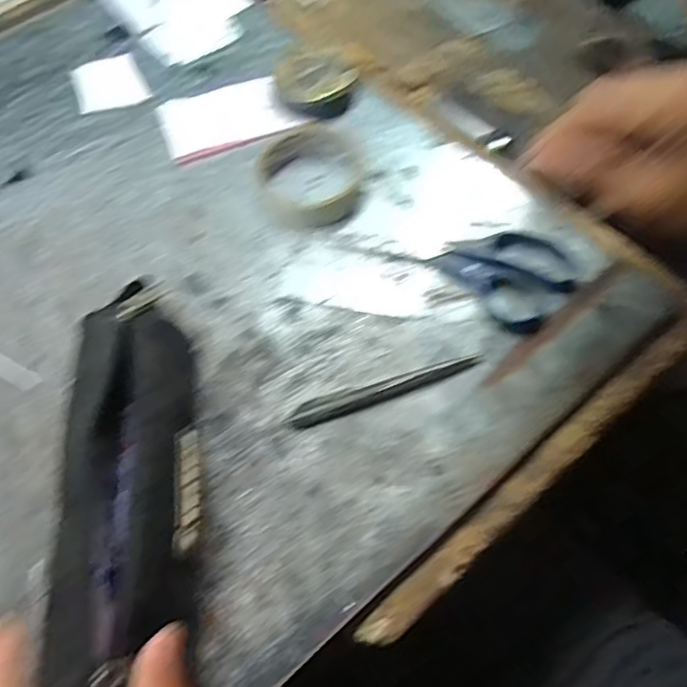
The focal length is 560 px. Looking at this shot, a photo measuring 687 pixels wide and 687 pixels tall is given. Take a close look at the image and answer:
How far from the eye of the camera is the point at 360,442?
0.359 meters

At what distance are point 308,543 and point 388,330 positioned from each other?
5.90 inches

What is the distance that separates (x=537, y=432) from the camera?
1.144 ft

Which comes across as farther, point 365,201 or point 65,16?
point 65,16

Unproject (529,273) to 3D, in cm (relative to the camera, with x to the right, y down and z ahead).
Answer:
(13.0, -4.8, 39.2)

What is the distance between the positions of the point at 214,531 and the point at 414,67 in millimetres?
455

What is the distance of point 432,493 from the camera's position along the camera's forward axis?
0.339 m

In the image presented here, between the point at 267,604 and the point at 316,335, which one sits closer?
the point at 267,604

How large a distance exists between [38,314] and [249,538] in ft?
0.754

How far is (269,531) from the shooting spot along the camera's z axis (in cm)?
33.7

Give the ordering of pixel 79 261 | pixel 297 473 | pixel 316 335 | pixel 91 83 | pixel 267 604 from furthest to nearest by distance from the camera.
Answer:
pixel 91 83 → pixel 79 261 → pixel 316 335 → pixel 297 473 → pixel 267 604

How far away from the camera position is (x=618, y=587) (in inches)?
19.05

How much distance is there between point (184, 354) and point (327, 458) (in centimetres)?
12.1

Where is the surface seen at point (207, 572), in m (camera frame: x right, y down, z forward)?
(-0.079, 0.133, 0.326)

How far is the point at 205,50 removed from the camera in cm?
54.6

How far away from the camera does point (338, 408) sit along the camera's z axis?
37.0cm

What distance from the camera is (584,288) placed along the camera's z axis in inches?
15.41

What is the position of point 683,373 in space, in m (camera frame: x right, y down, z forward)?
(0.775, 0.069, 1.284)

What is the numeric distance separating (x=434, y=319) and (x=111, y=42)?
43.7cm

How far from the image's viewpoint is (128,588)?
0.264m

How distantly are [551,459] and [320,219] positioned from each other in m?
0.242

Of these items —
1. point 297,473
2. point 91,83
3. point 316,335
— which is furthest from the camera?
point 91,83
